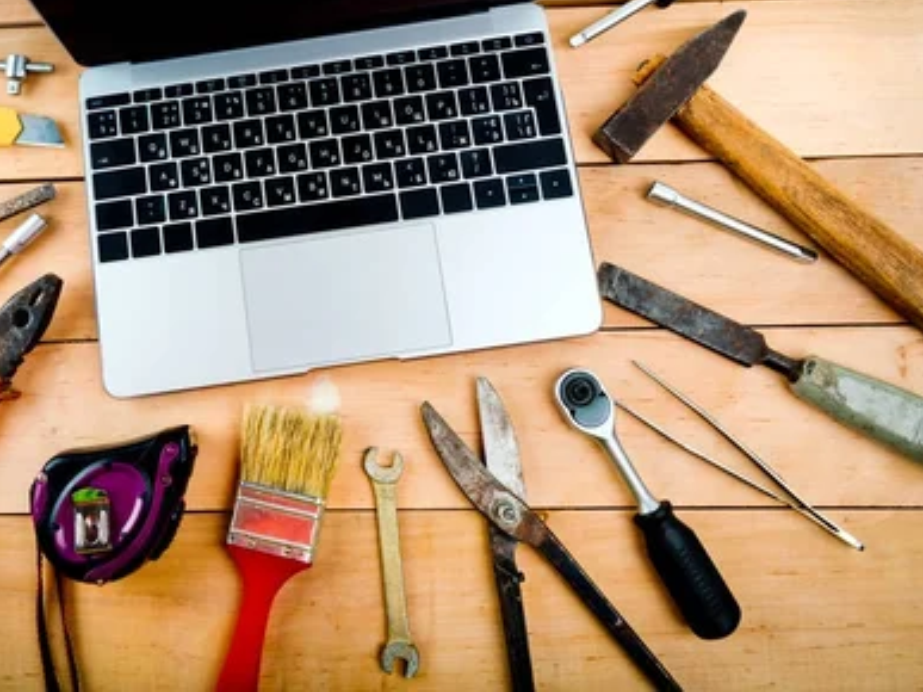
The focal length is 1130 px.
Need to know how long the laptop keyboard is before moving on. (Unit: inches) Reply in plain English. I'd say 10.2 in.
